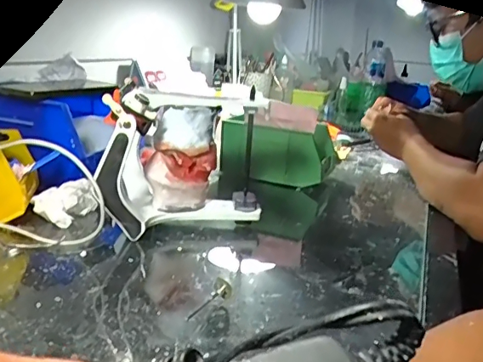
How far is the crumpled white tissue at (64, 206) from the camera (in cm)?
54.8
